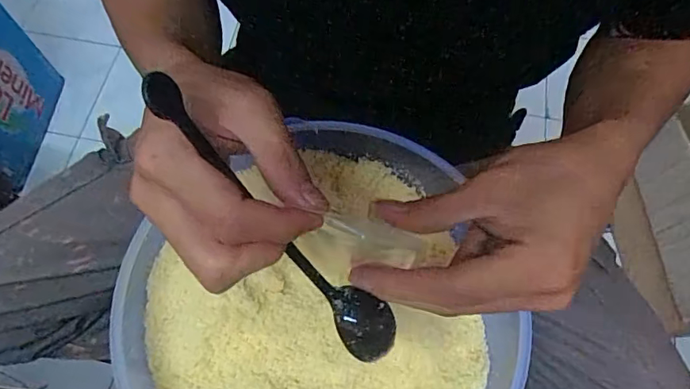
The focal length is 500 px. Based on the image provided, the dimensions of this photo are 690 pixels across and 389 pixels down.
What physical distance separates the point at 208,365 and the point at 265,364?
0.04 metres

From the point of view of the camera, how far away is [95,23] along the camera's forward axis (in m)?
1.36

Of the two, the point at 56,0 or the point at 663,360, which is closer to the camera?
the point at 663,360

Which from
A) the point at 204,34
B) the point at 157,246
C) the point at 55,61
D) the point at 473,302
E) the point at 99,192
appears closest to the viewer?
the point at 473,302

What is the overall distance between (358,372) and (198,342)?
12.2cm

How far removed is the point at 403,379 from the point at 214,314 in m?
0.15

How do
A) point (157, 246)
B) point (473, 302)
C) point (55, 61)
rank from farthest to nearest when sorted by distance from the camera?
point (55, 61) → point (157, 246) → point (473, 302)

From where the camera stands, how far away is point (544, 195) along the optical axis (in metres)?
0.24

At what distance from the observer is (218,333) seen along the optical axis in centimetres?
37.8

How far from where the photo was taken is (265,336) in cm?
38.0

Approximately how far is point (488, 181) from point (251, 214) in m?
0.12

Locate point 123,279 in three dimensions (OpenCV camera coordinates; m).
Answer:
(-0.156, 0.060, 0.353)

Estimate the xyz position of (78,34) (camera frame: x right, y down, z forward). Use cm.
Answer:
(-69.7, -41.9, 131.6)

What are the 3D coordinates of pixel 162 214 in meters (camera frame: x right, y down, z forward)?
(-0.083, 0.009, 0.227)

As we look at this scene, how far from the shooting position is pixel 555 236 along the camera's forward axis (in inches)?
9.17

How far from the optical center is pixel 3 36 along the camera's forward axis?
107.6cm

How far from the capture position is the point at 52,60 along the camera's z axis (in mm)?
1241

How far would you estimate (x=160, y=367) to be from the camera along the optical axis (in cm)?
37.5

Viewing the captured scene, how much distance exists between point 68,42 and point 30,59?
0.14 meters

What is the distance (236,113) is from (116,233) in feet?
1.08

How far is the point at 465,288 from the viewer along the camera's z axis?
237 millimetres
